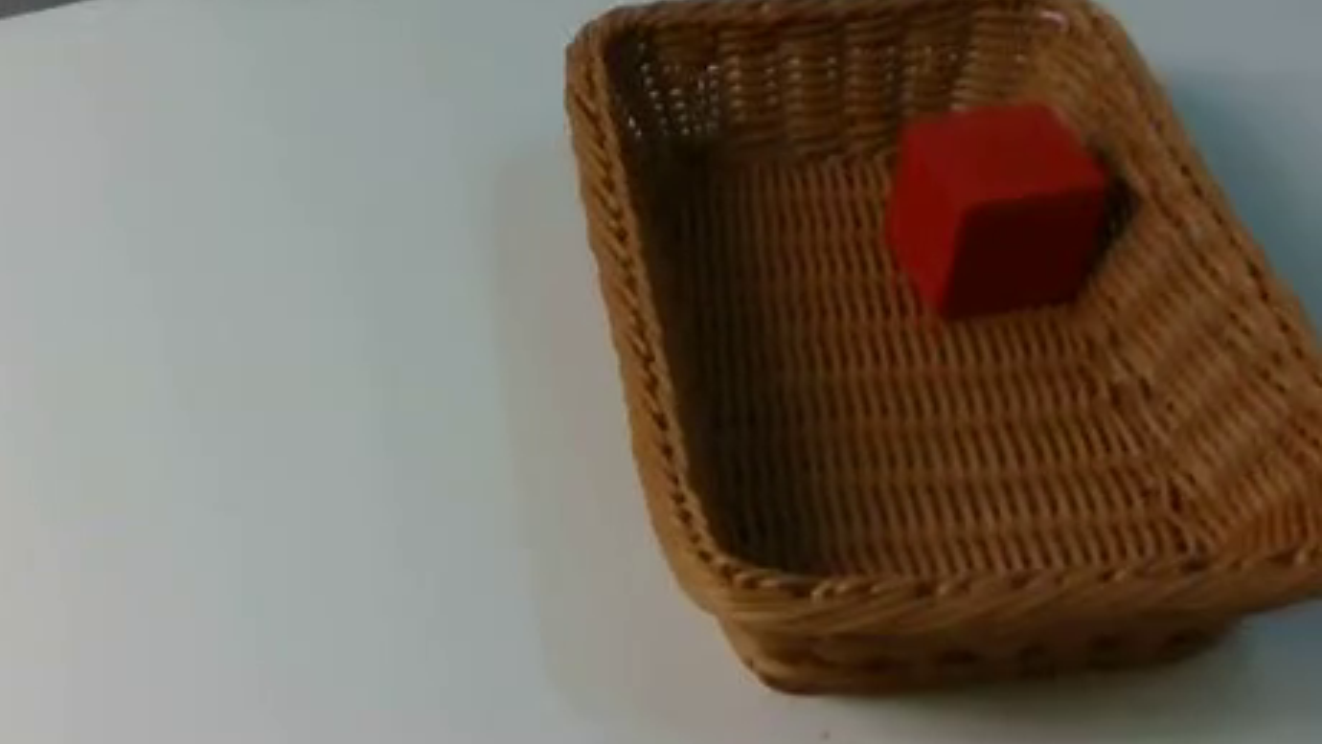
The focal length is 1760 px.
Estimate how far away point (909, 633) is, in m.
0.48
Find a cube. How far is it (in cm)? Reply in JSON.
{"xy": [998, 205], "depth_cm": 58.6}
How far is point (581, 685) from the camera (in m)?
0.52
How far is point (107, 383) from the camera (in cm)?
61.8
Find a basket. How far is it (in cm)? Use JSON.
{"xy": [935, 323], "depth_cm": 61.5}
